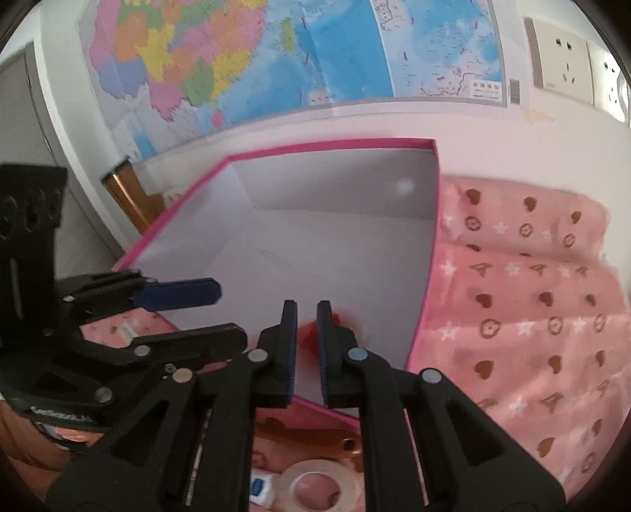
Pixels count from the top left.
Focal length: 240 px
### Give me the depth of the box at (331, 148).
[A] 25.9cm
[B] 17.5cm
A

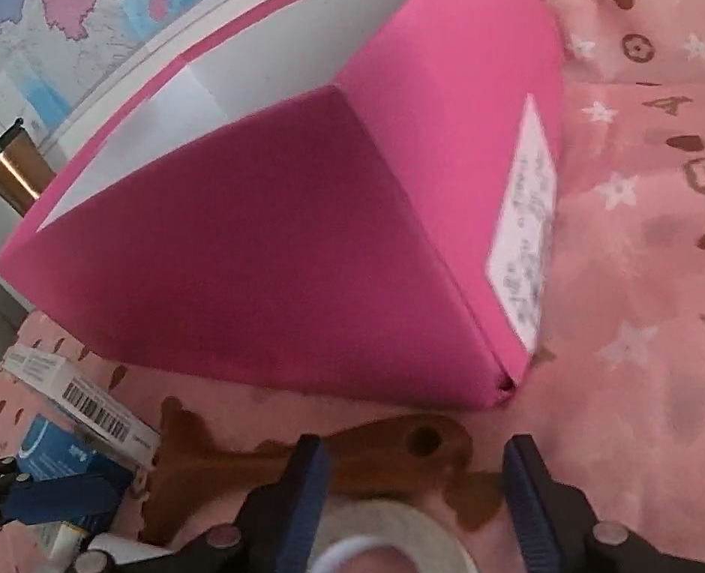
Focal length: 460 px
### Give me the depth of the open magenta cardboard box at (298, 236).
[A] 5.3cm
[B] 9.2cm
B

